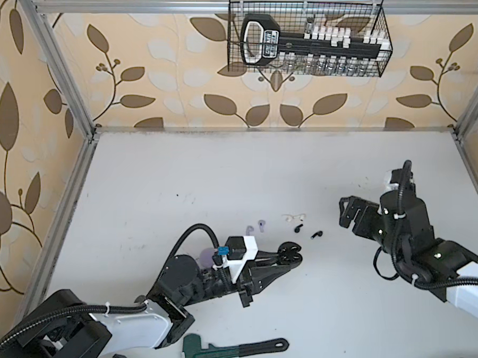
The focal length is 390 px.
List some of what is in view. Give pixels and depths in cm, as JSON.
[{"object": "green pipe wrench", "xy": [194, 352], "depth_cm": 80.1}]
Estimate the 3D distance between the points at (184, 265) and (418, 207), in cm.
38.2
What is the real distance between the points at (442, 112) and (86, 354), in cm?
116.0
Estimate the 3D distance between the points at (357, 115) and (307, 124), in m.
0.15
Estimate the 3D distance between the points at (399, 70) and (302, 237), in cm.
53.4
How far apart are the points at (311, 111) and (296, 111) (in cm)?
4.9
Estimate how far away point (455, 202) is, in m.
1.05
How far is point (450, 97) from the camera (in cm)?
116.4
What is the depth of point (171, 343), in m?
0.66
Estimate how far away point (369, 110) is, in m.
1.20
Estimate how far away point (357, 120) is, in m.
1.24
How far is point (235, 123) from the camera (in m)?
1.24
